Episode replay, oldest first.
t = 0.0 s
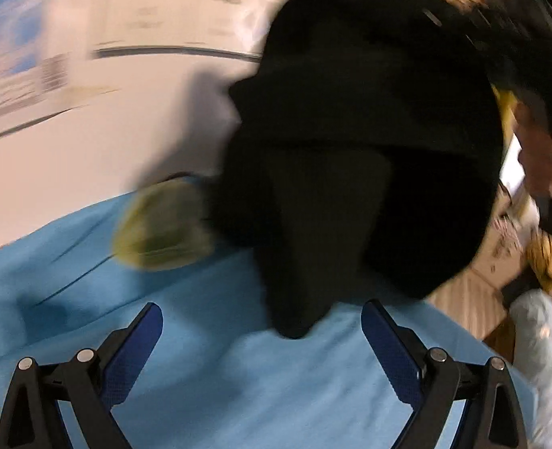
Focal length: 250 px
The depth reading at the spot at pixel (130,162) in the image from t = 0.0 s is 191 millimetres.
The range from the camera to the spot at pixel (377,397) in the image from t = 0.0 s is 129 millimetres.
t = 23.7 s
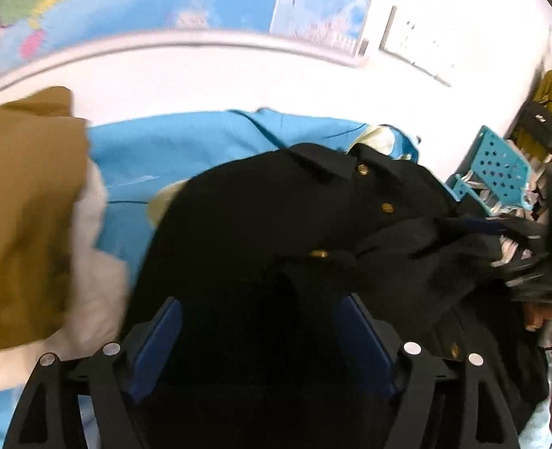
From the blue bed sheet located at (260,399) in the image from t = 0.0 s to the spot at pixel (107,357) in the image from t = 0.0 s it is 101 millimetres.
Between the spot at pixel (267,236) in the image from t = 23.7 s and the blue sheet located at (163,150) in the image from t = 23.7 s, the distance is 182 millimetres.
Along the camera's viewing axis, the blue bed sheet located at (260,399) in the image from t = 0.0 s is 121 millimetres out.
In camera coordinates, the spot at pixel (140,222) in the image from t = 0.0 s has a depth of 207 millimetres.
